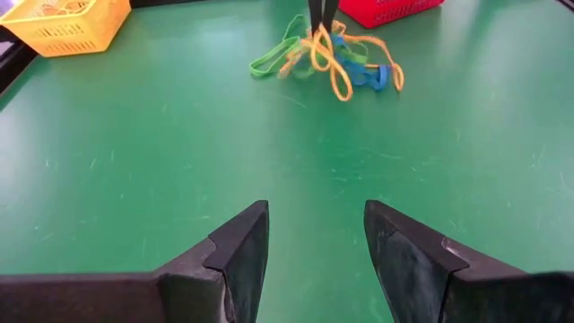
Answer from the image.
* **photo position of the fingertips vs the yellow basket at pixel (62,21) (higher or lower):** Lower.
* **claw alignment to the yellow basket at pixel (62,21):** Left: 28.9 cm; up: 9.9 cm.
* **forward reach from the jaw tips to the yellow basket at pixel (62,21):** 29.2 cm.
